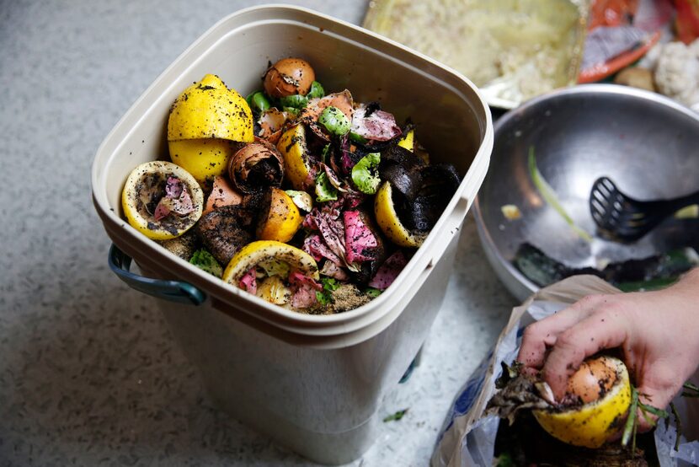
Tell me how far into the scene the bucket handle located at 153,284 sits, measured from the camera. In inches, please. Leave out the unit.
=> 26.2
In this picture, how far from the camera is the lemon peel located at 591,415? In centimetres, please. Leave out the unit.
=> 68.8
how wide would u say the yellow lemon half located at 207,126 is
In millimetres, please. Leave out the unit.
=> 68
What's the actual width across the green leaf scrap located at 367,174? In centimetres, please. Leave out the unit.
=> 2.1
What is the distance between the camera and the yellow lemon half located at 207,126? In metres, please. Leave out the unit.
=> 0.732
